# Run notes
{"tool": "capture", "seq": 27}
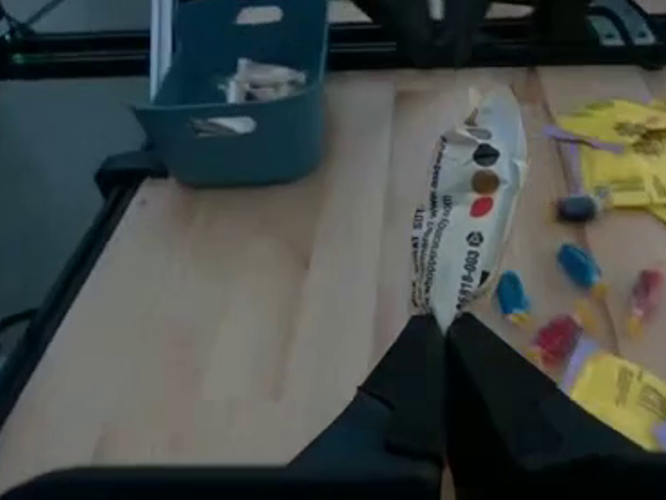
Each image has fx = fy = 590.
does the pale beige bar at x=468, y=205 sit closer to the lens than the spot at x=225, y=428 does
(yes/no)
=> Yes
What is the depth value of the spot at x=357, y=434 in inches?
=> 2.5 inches
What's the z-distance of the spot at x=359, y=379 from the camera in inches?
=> 12.8 inches
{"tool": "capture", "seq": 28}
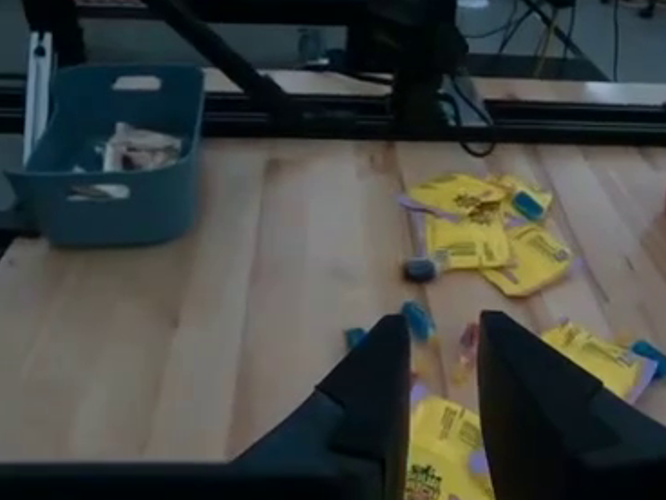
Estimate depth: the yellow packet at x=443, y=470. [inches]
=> 12.9 inches
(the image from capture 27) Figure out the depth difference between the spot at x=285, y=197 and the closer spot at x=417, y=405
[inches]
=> 14.9 inches
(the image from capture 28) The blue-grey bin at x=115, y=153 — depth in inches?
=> 22.4 inches
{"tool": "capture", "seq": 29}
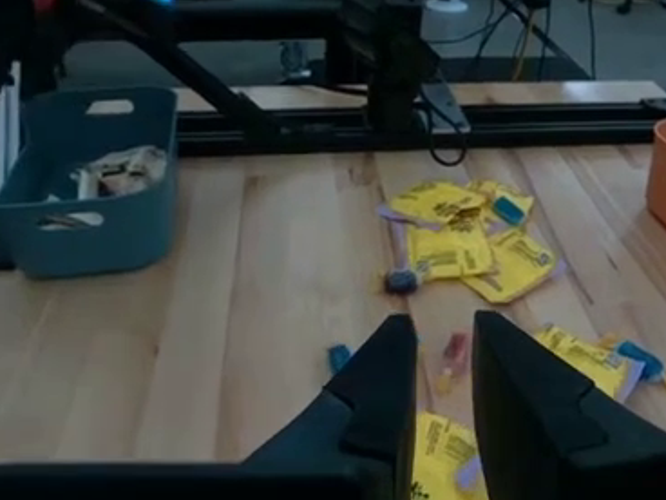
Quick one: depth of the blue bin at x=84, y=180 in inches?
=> 22.0 inches
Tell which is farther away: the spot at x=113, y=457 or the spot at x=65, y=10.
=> The spot at x=65, y=10
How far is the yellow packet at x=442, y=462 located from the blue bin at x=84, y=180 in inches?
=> 16.2 inches
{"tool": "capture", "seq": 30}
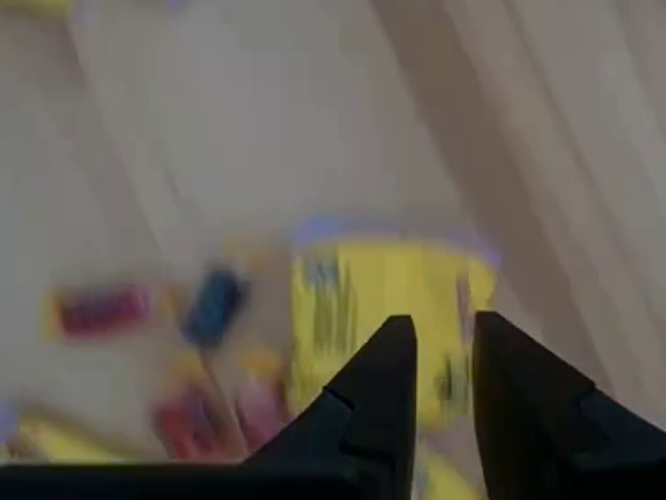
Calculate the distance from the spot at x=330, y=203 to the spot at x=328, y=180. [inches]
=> 0.4 inches
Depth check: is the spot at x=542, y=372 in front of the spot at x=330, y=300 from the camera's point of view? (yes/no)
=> Yes
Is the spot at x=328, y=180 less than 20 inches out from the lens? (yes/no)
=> Yes
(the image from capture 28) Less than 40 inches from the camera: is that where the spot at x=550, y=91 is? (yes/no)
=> Yes
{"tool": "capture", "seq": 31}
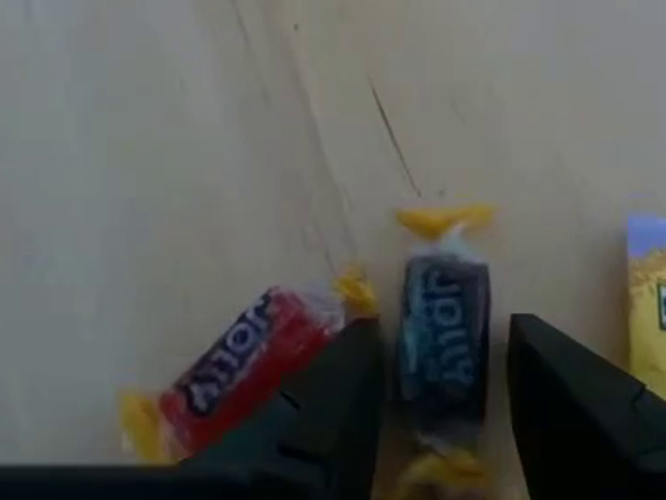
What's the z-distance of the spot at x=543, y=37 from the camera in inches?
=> 4.8 inches
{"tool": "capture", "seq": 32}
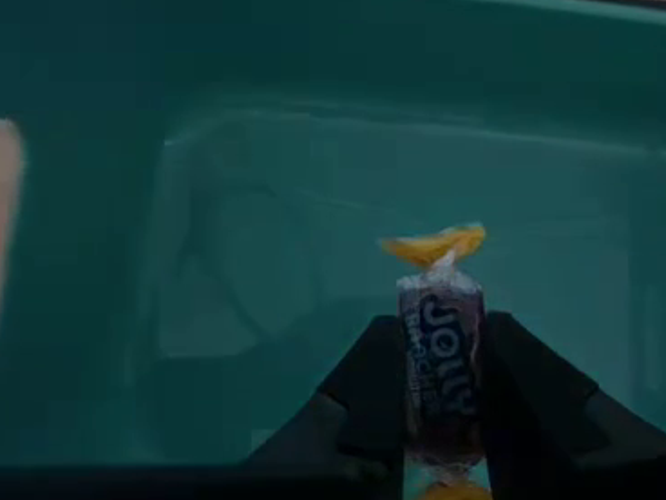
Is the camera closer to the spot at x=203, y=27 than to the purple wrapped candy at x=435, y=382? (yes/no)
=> No
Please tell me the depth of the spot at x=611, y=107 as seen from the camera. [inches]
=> 6.4 inches
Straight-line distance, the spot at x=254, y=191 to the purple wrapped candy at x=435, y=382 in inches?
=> 3.8 inches
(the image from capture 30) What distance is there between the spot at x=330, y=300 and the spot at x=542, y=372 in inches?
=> 5.5 inches
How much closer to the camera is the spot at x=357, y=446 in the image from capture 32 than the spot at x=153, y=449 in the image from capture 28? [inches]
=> 11.4 inches
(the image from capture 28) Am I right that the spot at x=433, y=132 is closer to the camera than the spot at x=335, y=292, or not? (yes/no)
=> No
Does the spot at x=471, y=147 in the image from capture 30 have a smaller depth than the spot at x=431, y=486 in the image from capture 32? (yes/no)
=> No
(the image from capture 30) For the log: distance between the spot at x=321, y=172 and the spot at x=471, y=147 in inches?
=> 2.3 inches
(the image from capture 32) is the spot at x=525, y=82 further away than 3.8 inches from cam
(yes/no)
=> Yes
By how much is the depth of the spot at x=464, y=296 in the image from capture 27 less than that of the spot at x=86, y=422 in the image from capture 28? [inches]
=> 10.2 inches
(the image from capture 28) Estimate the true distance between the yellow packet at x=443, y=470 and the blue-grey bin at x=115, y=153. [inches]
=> 16.5 inches
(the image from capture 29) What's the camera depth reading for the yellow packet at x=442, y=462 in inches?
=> 13.3 inches
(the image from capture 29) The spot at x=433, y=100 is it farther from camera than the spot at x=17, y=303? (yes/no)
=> Yes
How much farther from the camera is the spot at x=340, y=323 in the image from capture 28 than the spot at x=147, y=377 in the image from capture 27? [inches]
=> 3.6 inches
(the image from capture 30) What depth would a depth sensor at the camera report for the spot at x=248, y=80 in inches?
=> 8.9 inches
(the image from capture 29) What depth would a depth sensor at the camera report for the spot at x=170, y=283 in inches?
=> 18.8 inches
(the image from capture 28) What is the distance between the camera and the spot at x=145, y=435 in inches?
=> 14.1 inches
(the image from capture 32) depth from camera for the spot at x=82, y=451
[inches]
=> 5.9 inches
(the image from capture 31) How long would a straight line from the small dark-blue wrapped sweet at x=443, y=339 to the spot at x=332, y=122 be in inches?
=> 1.9 inches
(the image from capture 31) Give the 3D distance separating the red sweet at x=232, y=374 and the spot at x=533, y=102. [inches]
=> 3.2 inches
